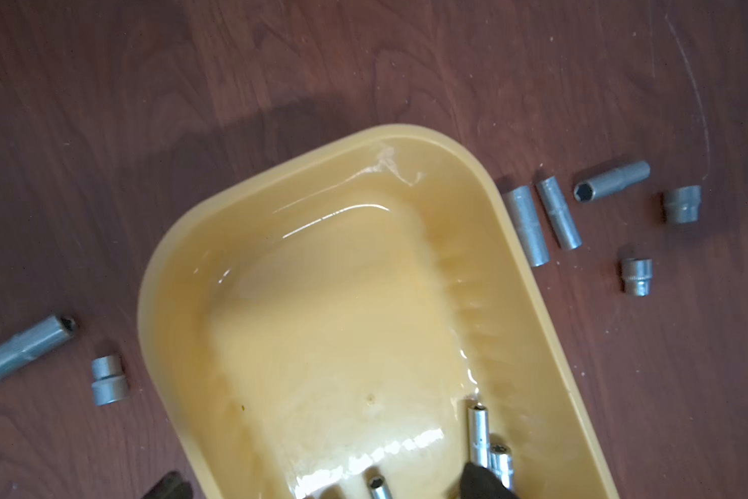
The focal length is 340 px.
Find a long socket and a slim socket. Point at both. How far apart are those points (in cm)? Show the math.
Long socket: at (382, 497), depth: about 19.9 cm
Slim socket: at (520, 205), depth: about 21.8 cm
Difference across the image: about 18.8 cm
Depth difference = 21.8 - 19.9 = 1.9 cm
Total distance = sqrt(difference across the image^2 + depth difference^2) = sqrt(18.8^2 + 1.9^2) = 18.9 cm
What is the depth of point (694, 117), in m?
0.249
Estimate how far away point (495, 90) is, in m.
0.228
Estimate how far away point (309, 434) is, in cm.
20.2
